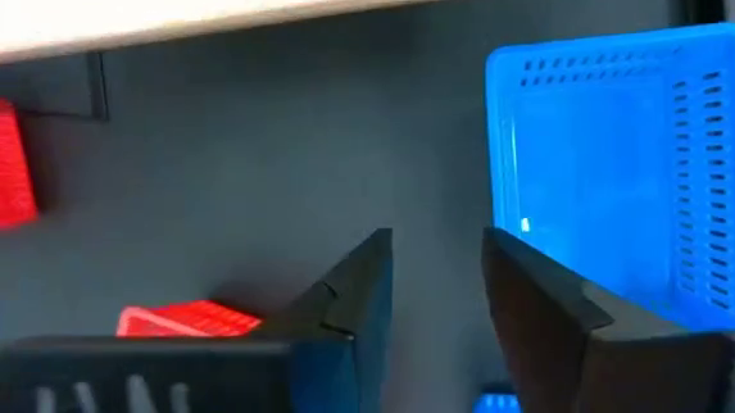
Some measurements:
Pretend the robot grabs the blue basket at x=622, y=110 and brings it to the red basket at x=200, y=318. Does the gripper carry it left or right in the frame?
Left.
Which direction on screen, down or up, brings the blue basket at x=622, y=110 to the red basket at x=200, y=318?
Down.
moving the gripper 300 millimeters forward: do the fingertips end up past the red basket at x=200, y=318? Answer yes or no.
Yes.
